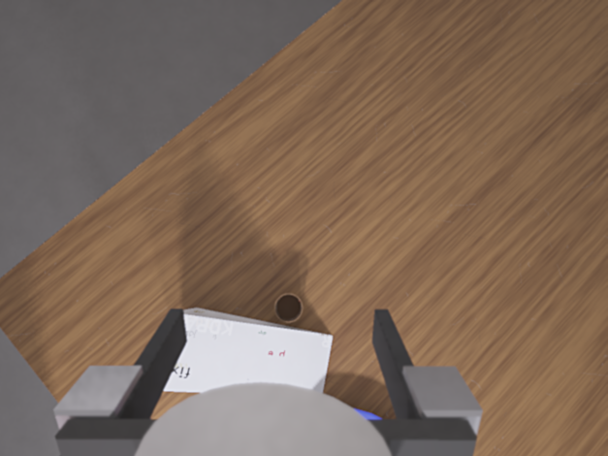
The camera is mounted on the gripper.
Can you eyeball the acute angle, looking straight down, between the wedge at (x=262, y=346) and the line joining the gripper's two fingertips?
11°

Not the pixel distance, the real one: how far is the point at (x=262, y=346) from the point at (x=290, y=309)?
6.7 cm

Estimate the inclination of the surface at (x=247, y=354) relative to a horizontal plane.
29°

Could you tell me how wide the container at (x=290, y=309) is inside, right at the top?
3.2 cm

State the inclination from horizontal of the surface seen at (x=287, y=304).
0°

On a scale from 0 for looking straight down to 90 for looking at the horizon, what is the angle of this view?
11°

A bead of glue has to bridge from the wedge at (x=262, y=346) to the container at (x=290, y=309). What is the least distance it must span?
0.7 cm

